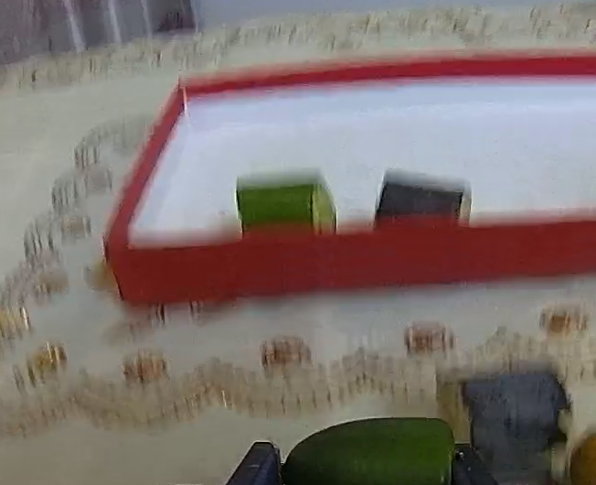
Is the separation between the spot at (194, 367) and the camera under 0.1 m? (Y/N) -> N
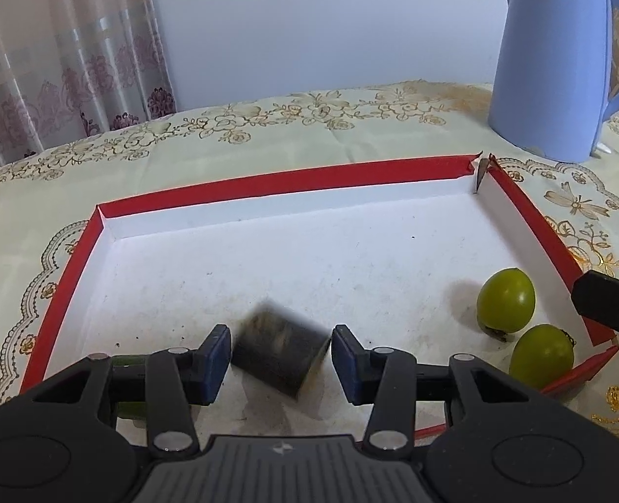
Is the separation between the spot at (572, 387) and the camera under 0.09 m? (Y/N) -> N
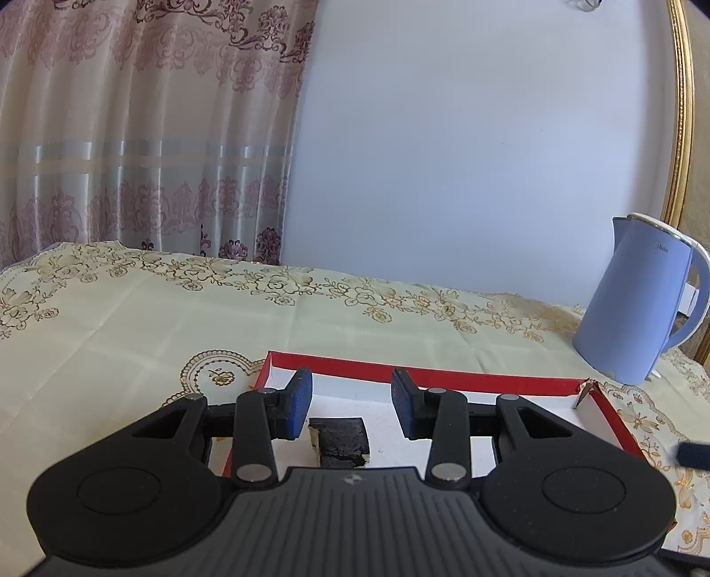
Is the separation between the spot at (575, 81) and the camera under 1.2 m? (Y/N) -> Y
